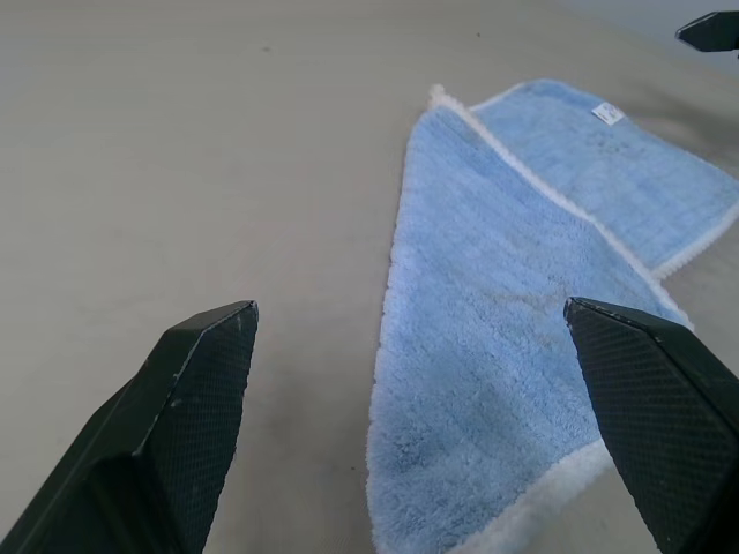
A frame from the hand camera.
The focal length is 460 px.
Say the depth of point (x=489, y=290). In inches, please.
8.2 in

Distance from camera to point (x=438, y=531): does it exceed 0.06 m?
yes

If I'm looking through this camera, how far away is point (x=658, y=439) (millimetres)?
70 mm

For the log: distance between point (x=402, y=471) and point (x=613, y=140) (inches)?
11.3 in

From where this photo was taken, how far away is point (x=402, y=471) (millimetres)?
148 mm

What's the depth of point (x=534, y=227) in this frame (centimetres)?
24.6 cm

